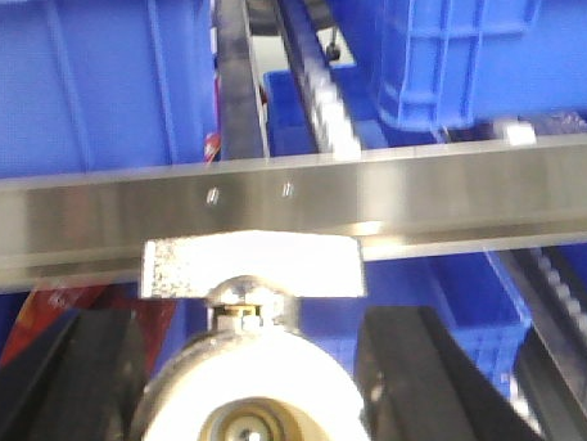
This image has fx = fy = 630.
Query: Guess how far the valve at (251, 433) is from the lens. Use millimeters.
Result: about 116 mm
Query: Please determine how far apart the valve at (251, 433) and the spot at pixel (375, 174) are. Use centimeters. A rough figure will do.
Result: about 38 cm
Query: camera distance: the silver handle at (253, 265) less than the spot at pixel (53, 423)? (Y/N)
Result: N
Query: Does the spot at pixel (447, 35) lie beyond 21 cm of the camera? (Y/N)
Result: Y
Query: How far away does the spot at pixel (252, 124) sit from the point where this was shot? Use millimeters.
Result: about 532 mm
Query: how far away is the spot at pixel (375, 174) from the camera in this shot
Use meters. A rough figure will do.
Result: about 0.49 m
